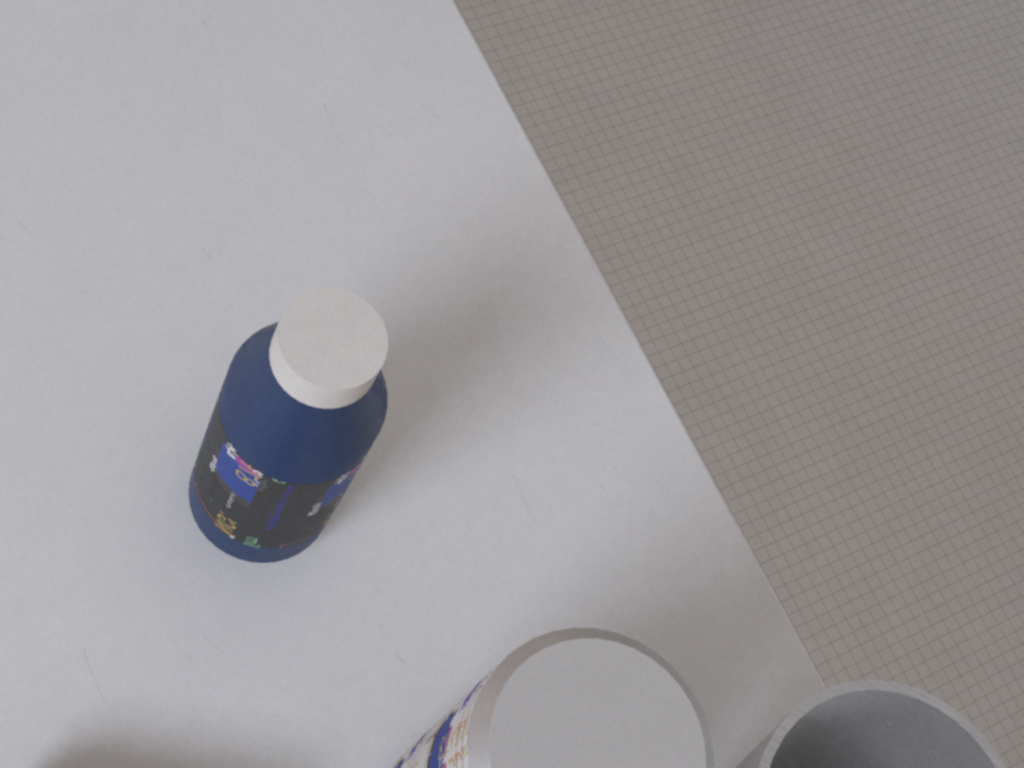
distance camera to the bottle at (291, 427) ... 49 centimetres
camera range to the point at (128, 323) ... 60 centimetres
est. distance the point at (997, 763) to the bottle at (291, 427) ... 22 centimetres
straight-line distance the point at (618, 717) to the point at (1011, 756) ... 116 centimetres
